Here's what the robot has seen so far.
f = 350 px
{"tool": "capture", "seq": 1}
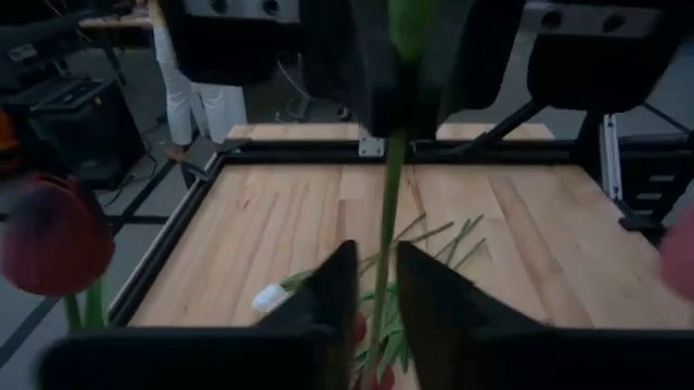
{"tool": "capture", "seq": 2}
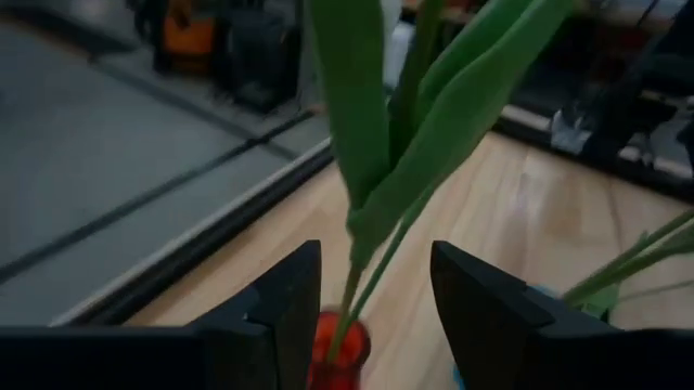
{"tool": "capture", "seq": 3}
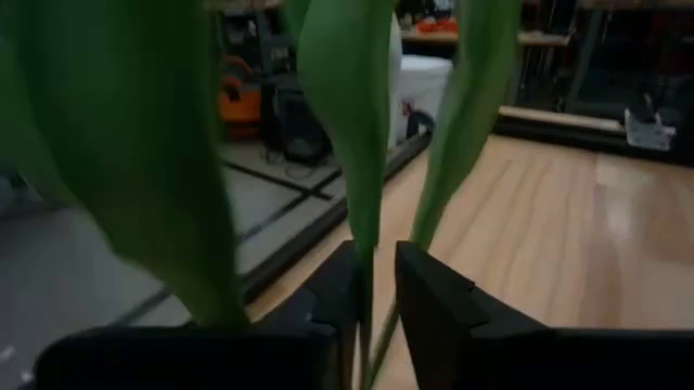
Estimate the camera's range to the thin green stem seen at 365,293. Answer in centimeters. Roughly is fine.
The distance between the lens and the thin green stem seen at 365,293 is 9 centimetres.

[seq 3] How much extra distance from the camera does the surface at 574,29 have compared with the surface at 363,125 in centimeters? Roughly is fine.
Relative to the camera, the surface at 574,29 is deeper than the surface at 363,125 by 215 centimetres.

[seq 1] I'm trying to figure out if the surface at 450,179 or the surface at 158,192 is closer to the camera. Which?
Looking at the surface at 450,179 and the surface at 158,192, what sits nearer the lens is the surface at 450,179.

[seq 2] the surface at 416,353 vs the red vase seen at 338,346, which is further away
Checking the surface at 416,353 against the red vase seen at 338,346, the farther from the camera turns out to be the surface at 416,353.

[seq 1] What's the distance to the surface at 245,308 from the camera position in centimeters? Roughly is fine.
From the lens, the surface at 245,308 is about 45 centimetres away.

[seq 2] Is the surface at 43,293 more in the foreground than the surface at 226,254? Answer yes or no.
no

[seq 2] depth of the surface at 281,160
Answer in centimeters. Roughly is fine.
The z-distance from the camera to the surface at 281,160 is 194 centimetres.

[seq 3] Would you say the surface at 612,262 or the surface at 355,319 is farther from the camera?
Comparing how far the surface at 612,262 and the surface at 355,319 are from the camera, the farther is the surface at 612,262.

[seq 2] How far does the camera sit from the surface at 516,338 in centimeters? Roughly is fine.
The surface at 516,338 is at a depth of 6 centimetres.

